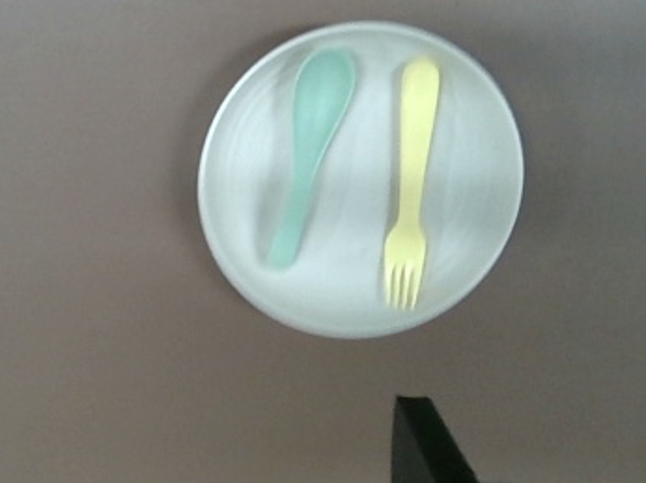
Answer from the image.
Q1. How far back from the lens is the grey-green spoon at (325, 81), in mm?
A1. 440 millimeters

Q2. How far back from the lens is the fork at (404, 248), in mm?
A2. 472 millimeters

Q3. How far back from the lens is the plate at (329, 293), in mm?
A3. 482 millimeters

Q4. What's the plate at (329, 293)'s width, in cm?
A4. 20.1 centimeters

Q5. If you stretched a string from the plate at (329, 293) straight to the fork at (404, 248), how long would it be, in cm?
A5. 5.7 centimeters

